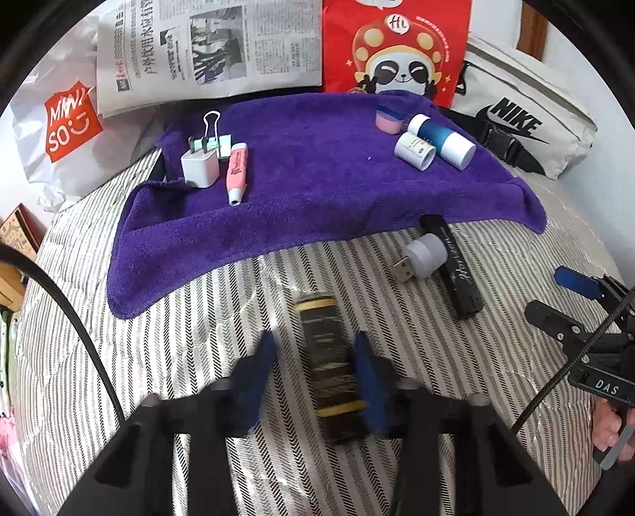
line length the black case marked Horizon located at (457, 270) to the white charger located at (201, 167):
205 mm
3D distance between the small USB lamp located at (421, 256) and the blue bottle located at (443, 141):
164 mm
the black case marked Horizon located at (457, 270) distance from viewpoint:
138 mm
